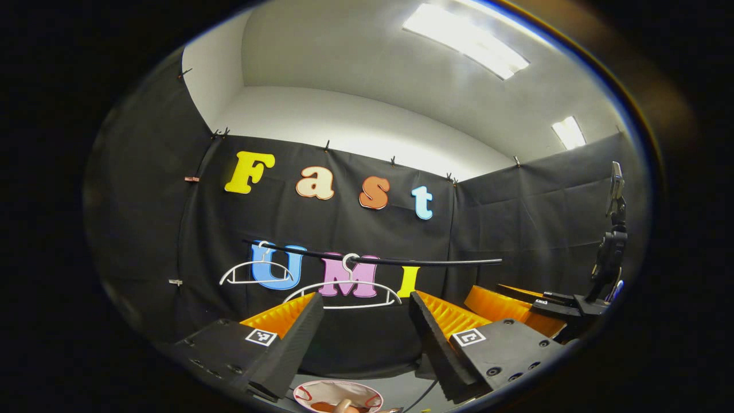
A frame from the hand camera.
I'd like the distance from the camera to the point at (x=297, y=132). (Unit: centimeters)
161.4cm.
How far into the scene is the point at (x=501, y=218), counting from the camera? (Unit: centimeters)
92.4cm.
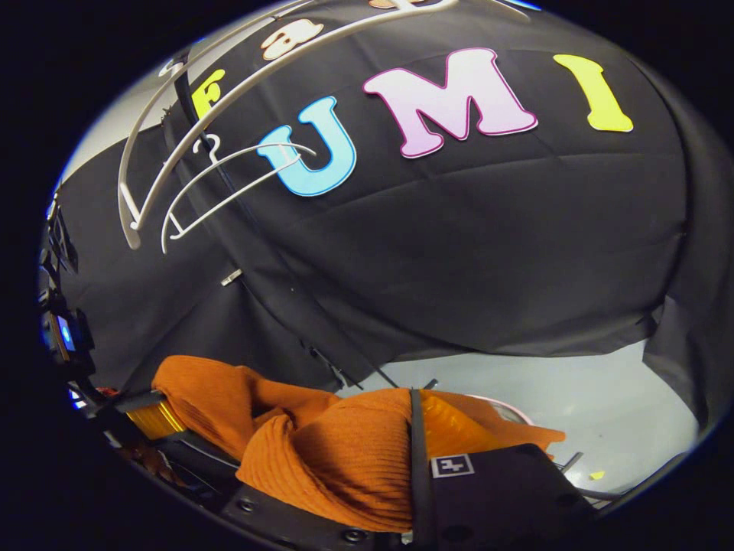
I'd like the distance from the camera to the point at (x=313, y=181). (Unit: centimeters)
68.7cm.
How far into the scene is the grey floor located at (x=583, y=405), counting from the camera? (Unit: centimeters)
53.0cm.
